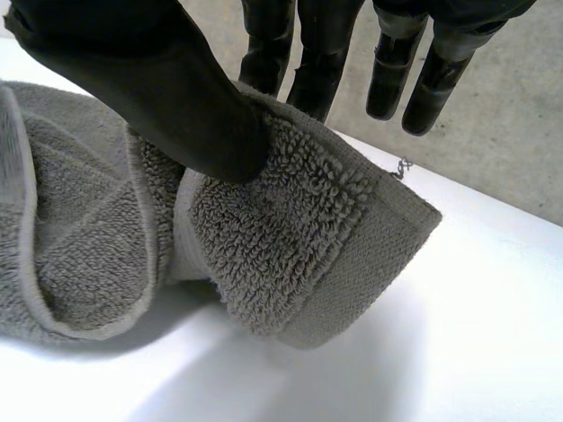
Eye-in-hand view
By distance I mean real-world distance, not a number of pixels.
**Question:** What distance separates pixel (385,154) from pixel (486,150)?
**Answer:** approx. 16.1 centimeters

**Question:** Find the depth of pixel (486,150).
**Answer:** approx. 57.8 centimeters

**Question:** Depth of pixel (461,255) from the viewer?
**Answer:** approx. 40.5 centimeters

